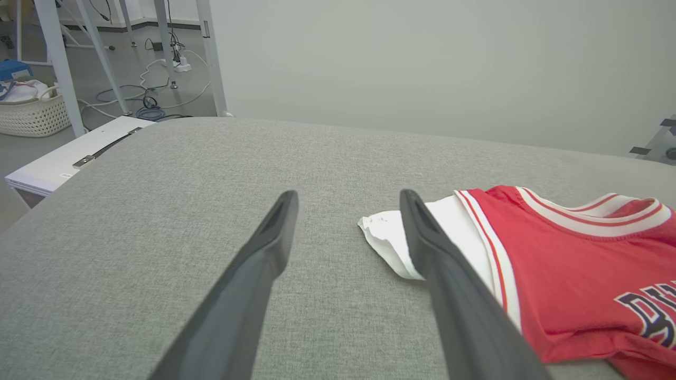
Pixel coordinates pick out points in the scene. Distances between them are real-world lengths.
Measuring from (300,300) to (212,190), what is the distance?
0.154 meters

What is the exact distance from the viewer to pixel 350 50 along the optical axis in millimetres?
570

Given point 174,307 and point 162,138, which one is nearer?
point 174,307

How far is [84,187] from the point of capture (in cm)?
27.9

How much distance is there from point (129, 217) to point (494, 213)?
35.5cm

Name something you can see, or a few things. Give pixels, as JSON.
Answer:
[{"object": "pale woven basket", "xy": [33, 113]}]

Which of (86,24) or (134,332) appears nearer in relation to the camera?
(134,332)

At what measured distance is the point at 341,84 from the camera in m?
0.620

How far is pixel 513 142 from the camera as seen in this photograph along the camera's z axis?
2.277 ft

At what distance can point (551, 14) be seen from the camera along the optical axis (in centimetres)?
50.3

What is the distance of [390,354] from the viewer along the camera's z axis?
171 millimetres

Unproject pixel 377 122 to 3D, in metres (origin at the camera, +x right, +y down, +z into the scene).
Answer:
(0.106, -0.156, 0.676)

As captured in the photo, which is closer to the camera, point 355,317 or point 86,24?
point 355,317

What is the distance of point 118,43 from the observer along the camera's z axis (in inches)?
81.28

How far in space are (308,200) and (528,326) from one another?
205 mm

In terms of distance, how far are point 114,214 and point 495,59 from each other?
720mm

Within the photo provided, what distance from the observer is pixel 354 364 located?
0.540 feet

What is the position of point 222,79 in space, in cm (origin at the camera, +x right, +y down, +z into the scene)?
(-28.4, -25.2, 63.1)
